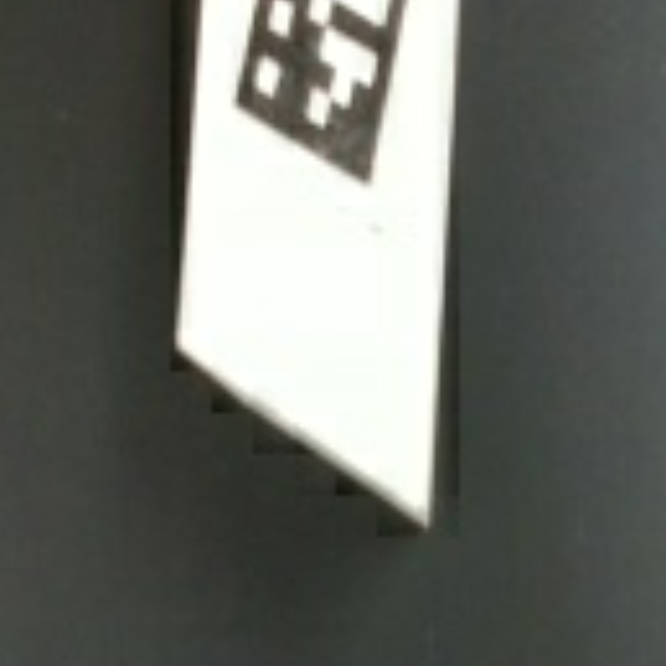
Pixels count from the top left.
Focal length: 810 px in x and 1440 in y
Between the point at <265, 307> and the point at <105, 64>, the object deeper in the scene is the point at <105, 64>.
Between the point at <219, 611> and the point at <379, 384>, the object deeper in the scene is the point at <219, 611>.
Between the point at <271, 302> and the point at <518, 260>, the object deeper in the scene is the point at <518, 260>.
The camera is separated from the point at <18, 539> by 15.1 cm.
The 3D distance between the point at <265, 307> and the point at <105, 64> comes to 6.2 cm.
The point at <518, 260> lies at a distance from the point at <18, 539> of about 9.4 cm.
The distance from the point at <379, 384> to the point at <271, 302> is 1.6 cm.
